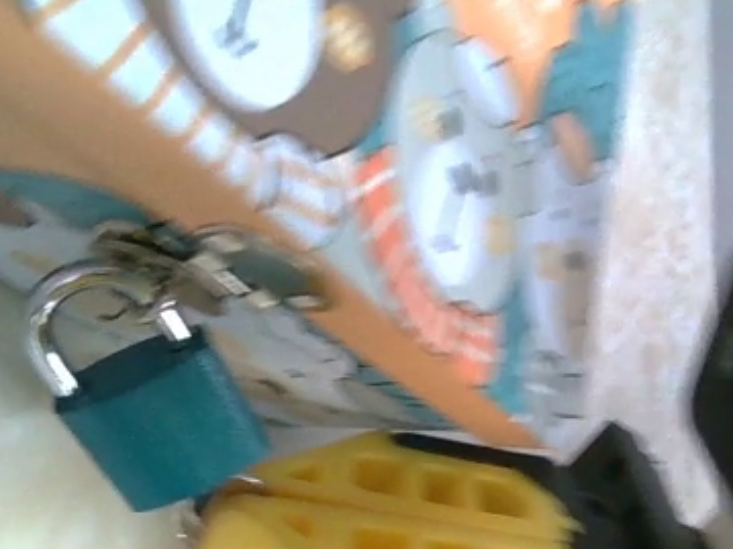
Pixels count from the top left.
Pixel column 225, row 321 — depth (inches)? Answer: 5 in
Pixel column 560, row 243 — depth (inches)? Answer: 6 in
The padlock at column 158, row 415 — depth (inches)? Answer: 5 in
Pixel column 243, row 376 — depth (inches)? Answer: 6 in
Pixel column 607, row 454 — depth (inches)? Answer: 7 in
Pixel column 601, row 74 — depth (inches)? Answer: 7 in
